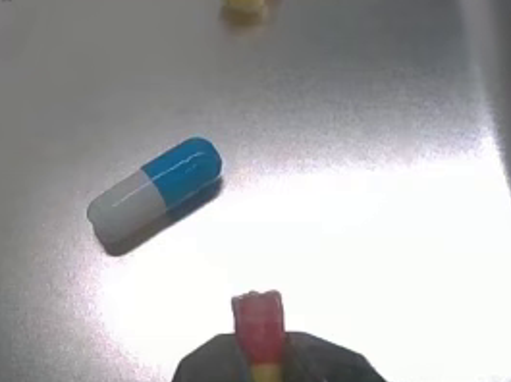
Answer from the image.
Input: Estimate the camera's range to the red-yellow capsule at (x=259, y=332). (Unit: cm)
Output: 10.1cm
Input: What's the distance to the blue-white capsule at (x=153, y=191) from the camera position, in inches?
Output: 4.3in
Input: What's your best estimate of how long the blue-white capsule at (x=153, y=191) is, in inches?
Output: 0.8in
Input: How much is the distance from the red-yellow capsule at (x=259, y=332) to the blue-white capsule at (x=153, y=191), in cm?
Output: 2.6cm
